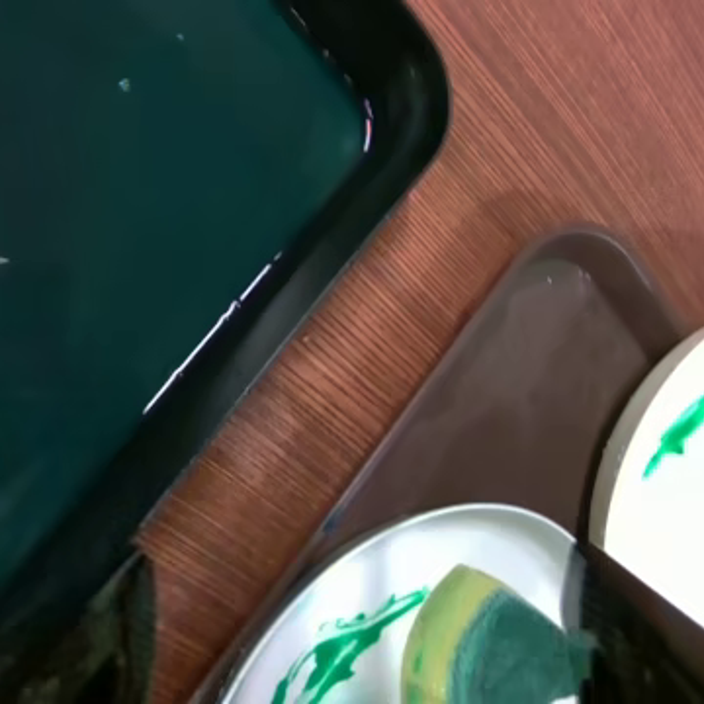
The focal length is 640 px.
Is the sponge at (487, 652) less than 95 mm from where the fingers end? Nope
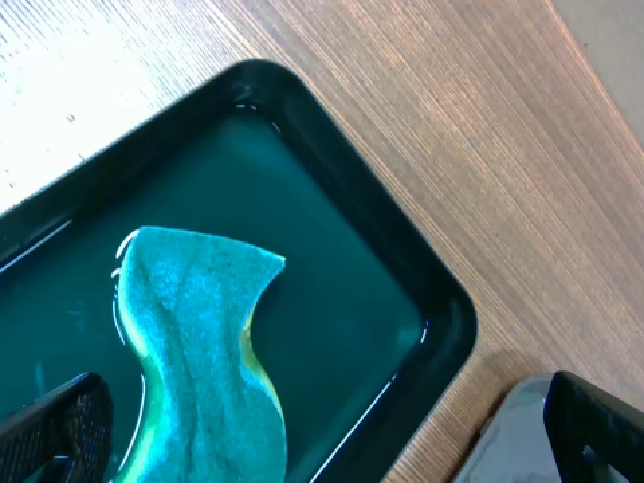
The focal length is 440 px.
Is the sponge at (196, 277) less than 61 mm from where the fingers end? Nope
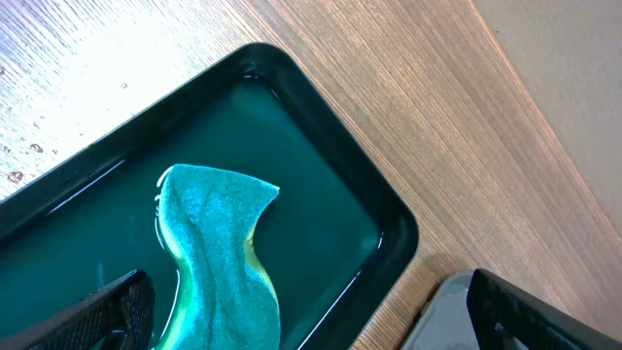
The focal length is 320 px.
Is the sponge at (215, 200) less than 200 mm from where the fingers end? Yep
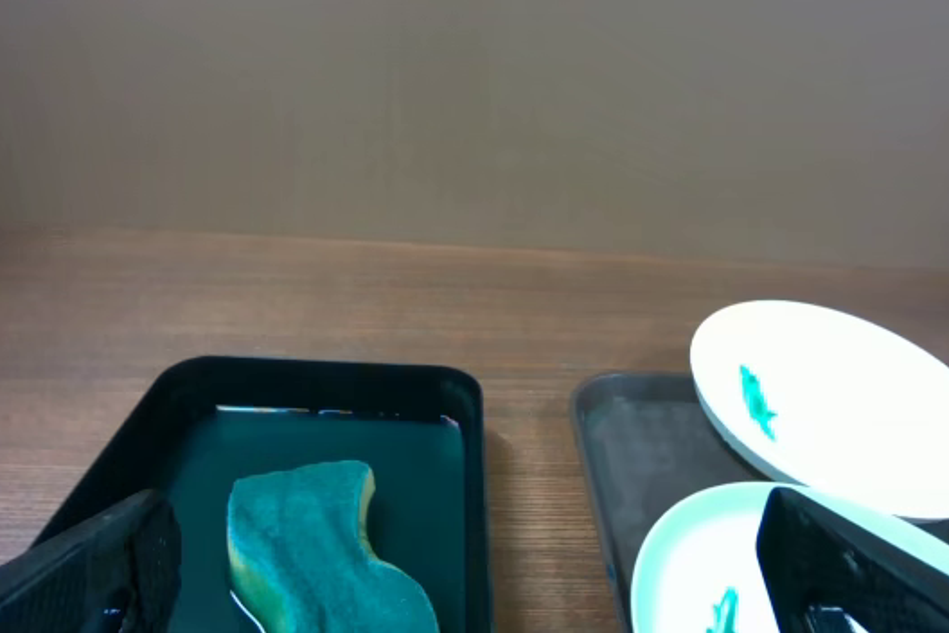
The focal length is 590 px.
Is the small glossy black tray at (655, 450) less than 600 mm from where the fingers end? Yep
